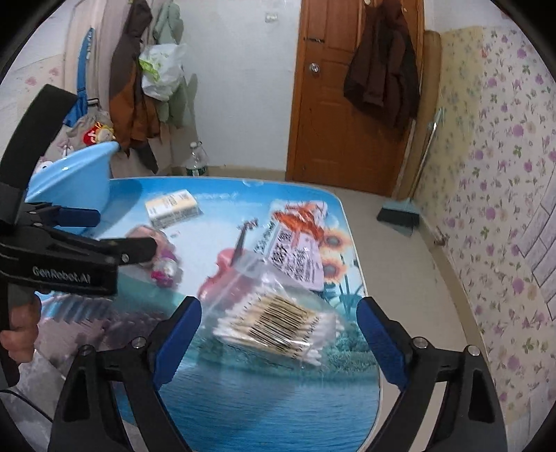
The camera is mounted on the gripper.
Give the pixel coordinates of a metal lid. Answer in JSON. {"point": null}
Find a flat snack packet. Give the pixel, then the depth in inches. Answer in JSON. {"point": [295, 250], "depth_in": 8.0}
Camera distance of the surface at column 248, row 140 (inches)? Answer in JSON. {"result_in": 57.5}
